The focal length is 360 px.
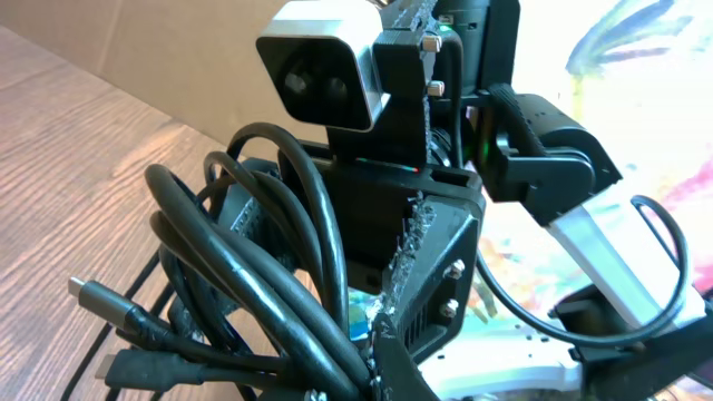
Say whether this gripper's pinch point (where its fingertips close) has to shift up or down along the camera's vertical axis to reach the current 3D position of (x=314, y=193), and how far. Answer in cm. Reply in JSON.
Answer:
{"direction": "up", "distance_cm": 3.6}

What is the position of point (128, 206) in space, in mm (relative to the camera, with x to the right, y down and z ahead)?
(-357, 9, 560)

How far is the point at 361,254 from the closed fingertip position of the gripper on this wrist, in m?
0.088

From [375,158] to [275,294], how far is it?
105 millimetres

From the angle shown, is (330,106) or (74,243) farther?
(74,243)

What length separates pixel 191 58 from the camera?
2.382 ft

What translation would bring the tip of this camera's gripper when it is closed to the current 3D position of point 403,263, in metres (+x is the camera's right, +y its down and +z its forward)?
(0.017, -0.012, 0.030)

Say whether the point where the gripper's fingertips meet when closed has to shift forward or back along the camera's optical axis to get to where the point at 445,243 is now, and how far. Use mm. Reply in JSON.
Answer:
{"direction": "forward", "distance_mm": 32}

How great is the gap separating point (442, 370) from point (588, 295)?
0.546 feet

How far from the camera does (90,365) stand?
385mm

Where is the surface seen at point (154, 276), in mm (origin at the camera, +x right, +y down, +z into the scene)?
(-284, 106, 502)

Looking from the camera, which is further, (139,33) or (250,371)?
(139,33)

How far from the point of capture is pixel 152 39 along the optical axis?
0.705 metres

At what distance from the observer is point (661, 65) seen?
779 millimetres

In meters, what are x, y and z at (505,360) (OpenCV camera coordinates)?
(0.143, 0.155, 0.349)

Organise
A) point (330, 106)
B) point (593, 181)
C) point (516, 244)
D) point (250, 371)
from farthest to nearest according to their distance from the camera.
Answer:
point (516, 244) > point (593, 181) > point (330, 106) > point (250, 371)

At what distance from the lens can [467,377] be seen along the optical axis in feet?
1.150

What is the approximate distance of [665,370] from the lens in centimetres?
31.2

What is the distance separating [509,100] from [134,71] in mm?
787

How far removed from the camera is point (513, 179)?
218mm

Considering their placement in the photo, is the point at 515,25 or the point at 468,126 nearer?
the point at 515,25

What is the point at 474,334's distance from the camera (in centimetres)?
37.6

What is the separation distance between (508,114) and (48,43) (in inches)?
35.17

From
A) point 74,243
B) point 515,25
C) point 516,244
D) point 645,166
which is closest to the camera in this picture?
point 515,25

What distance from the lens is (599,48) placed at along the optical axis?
0.760 metres

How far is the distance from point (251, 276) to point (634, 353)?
14.88 inches

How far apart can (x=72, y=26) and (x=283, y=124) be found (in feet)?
1.423
